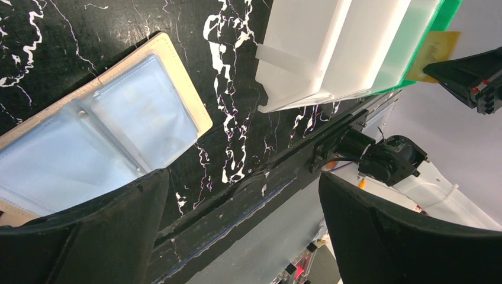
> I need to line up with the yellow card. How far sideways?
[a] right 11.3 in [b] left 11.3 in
a
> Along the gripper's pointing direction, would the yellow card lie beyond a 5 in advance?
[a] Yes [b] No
a
